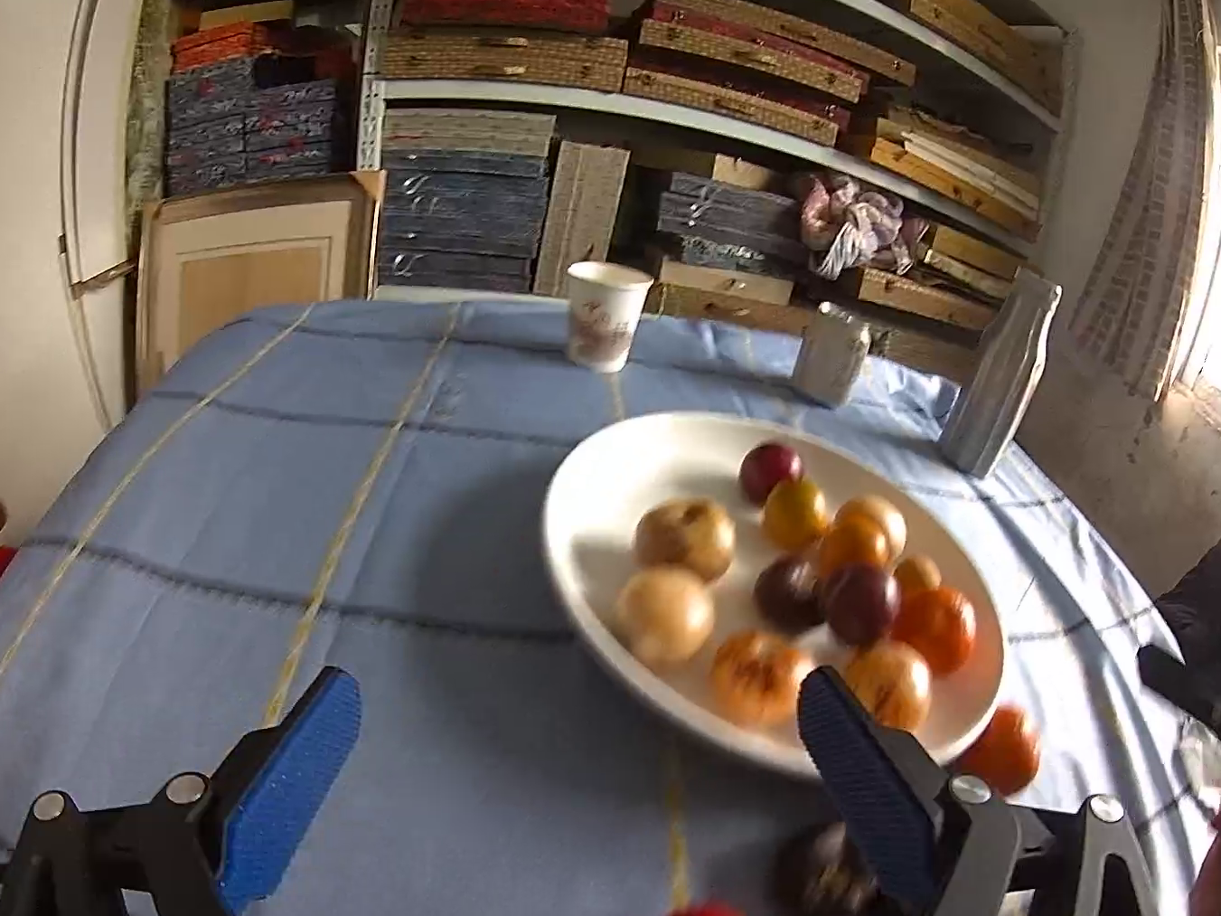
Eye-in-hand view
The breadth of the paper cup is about 59 millimetres.
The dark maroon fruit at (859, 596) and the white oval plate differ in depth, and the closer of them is the dark maroon fruit.
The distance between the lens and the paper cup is 429 millimetres.
